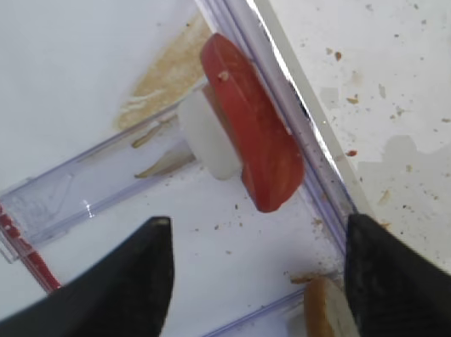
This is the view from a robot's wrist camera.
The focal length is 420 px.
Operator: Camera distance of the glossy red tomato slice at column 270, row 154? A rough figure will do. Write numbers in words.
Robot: eighteen centimetres
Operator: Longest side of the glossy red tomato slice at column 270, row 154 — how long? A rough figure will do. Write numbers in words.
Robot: eight centimetres
